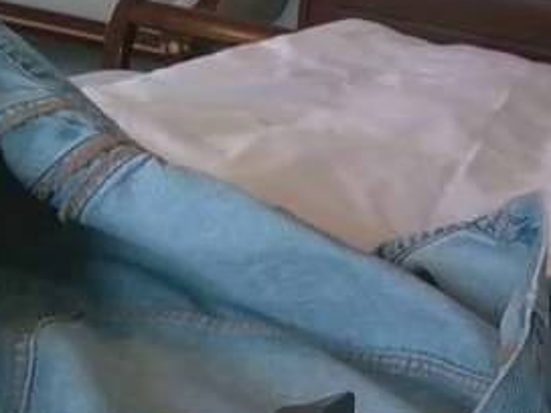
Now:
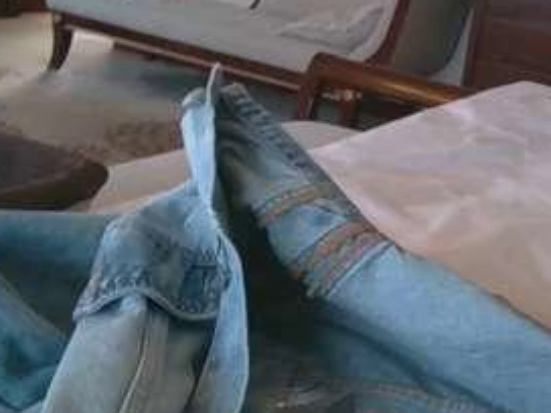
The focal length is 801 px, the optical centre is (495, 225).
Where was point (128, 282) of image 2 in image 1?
out of view
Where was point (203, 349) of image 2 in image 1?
out of view
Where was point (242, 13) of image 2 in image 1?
out of view
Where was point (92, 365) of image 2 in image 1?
out of view
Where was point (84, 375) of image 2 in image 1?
out of view
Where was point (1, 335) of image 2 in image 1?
out of view
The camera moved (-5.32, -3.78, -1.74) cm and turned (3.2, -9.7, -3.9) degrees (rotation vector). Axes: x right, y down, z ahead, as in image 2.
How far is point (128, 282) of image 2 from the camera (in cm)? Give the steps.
Same point in image 1: out of view, so can't triangulate
Depth ≈ 45.8 cm
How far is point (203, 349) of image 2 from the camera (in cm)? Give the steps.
Same point in image 1: out of view, so can't triangulate
Depth ≈ 47.6 cm
